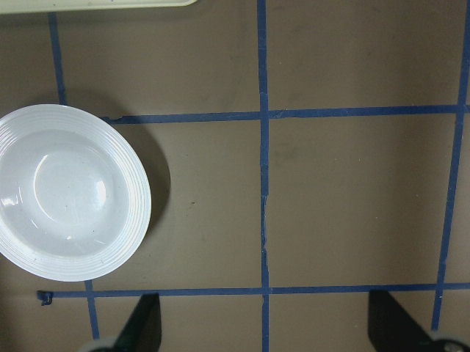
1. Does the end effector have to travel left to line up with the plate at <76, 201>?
Yes
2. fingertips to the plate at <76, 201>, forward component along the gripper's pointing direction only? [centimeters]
28.1 cm
